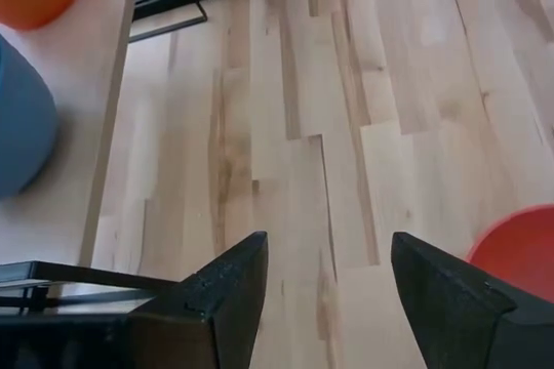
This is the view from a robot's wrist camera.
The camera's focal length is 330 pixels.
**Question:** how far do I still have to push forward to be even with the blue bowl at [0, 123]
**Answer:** 12.4 centimeters

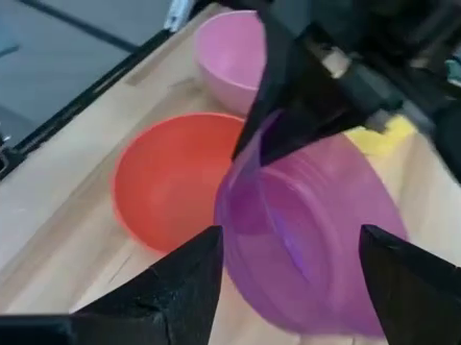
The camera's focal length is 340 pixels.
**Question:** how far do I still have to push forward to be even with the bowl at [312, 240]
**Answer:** 8.2 centimeters

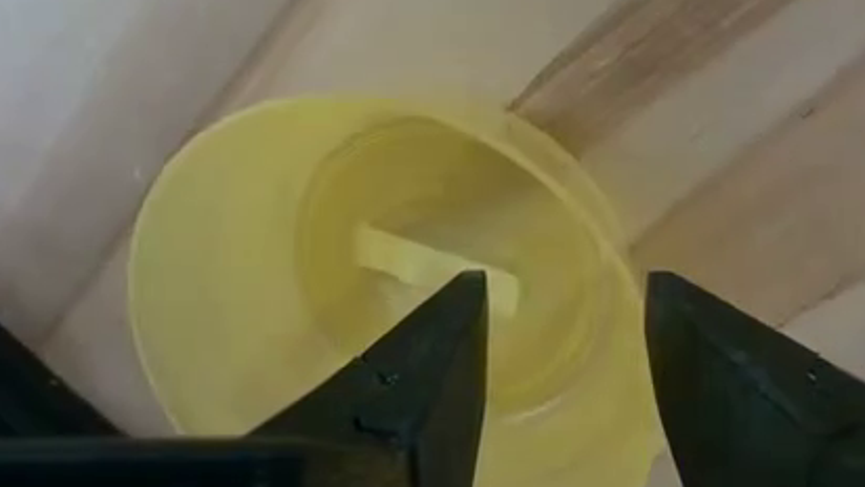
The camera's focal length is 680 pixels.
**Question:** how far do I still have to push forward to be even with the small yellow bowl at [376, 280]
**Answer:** 6.6 centimeters

